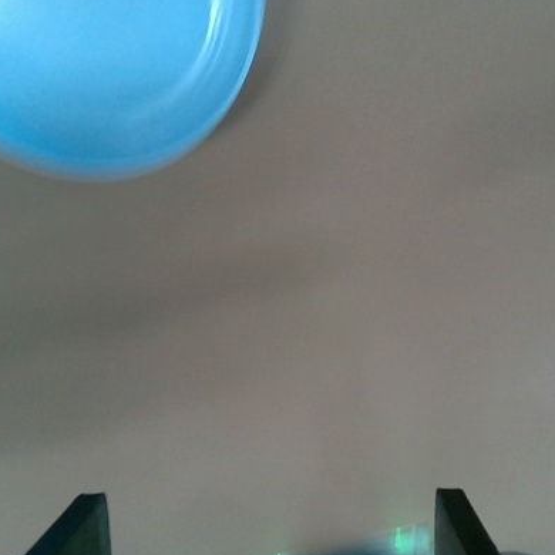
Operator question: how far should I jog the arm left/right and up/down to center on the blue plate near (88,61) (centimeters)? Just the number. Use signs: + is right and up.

[-11.5, 18.0]

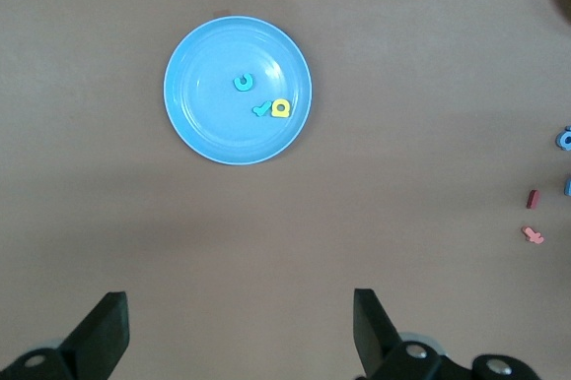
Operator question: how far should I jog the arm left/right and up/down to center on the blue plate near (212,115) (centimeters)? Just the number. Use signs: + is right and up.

[-6.7, 8.4]

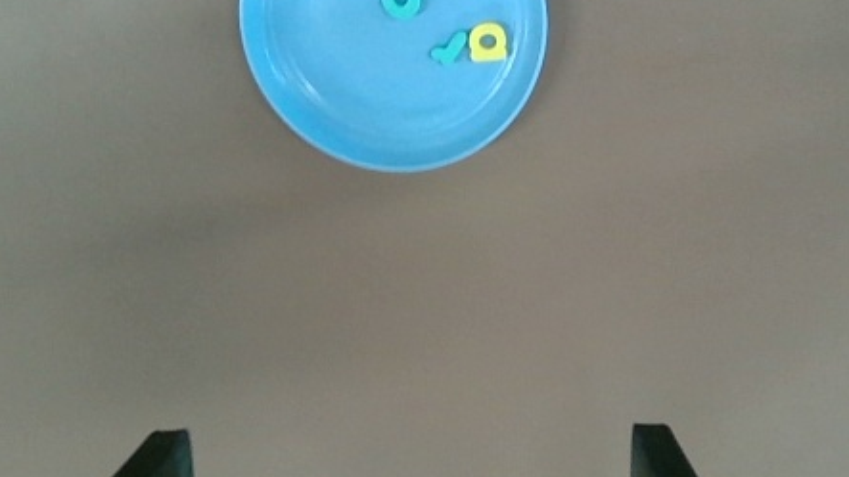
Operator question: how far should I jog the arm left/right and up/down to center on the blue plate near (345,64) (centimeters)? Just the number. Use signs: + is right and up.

[-7.1, 9.9]

